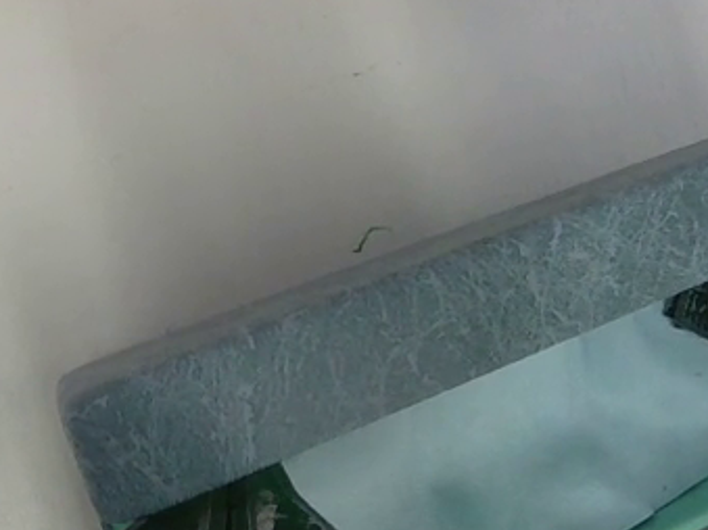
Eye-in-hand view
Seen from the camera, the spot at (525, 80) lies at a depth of 22 cm.
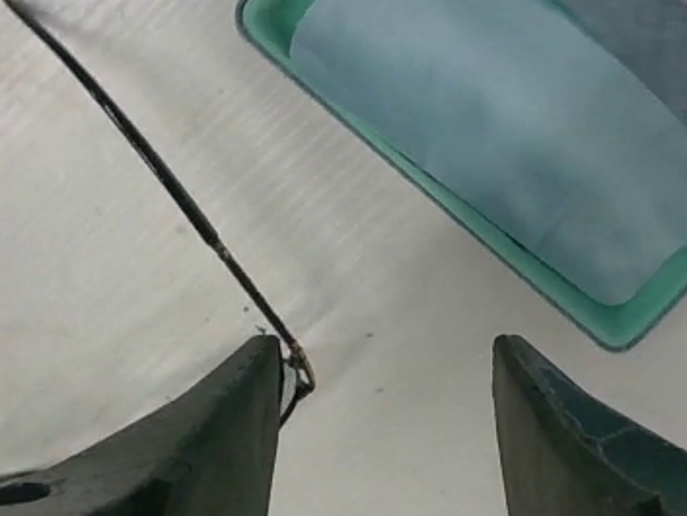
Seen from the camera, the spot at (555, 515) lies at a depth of 9 cm.
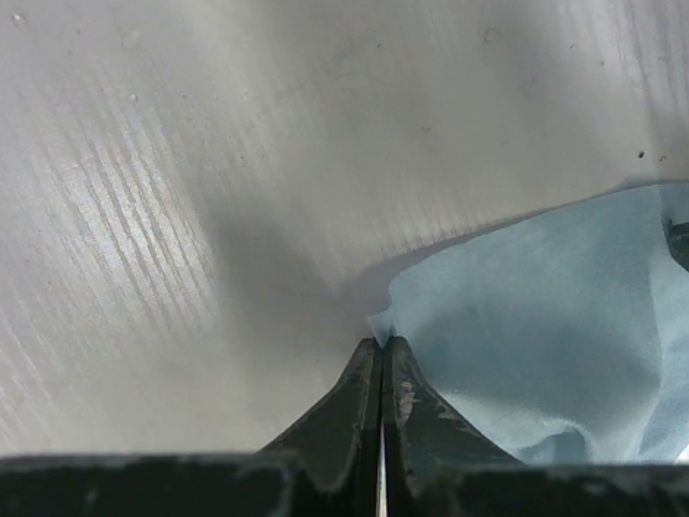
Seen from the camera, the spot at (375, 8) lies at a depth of 13 cm.
